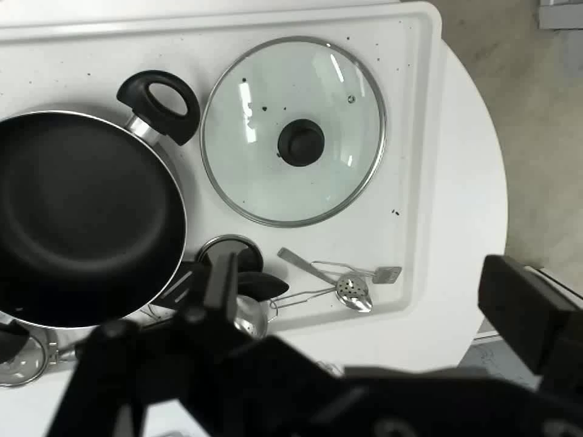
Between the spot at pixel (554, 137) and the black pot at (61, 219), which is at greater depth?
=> I'd go with the spot at pixel (554, 137).
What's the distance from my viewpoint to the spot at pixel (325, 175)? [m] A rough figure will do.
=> Roughly 0.62 m from the viewpoint.
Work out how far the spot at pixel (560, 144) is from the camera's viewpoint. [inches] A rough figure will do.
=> Maybe 66 in.
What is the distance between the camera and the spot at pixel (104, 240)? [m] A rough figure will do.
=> Maybe 0.58 m.
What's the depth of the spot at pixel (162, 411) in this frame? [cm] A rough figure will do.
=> It's roughly 70 cm from the lens.
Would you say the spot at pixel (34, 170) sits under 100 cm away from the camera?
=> yes
